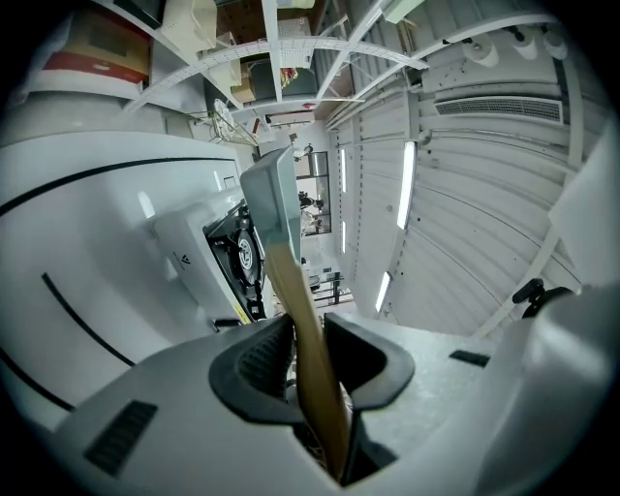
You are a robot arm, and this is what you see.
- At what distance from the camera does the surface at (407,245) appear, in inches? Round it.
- 95 inches, roughly.
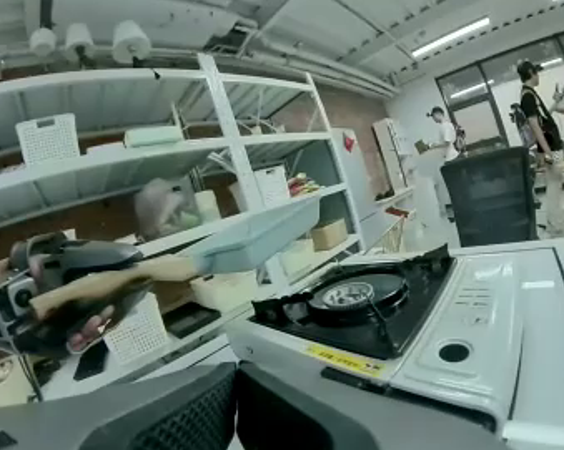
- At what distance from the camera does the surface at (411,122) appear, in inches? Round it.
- 195 inches, roughly.
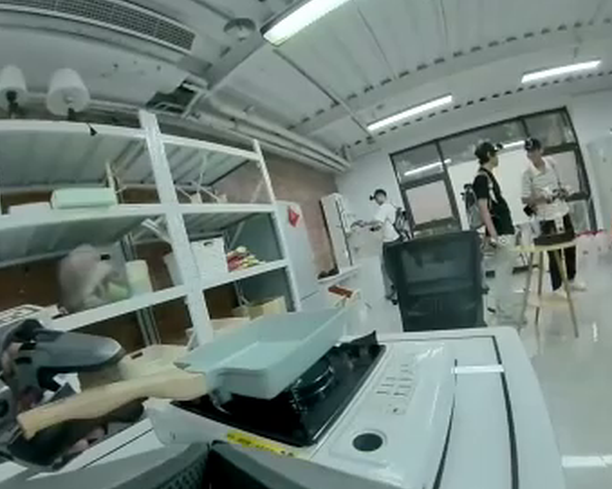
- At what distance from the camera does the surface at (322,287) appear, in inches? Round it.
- 107 inches, roughly.
